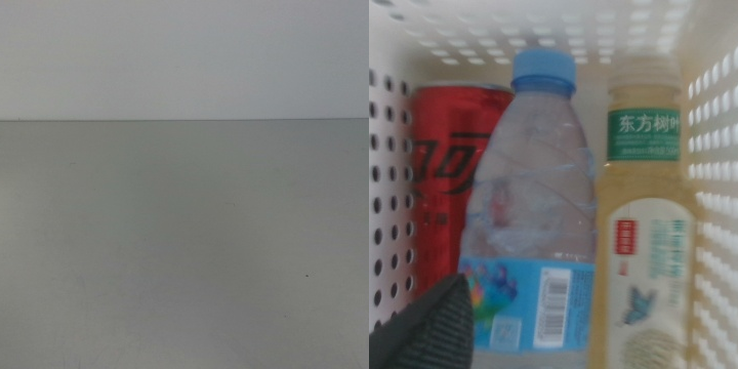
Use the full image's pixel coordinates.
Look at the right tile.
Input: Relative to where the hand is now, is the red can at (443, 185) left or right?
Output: I'd say left.
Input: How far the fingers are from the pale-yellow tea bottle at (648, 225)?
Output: 4.4 inches.
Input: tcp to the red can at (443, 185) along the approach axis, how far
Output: Approx. 4.9 inches.
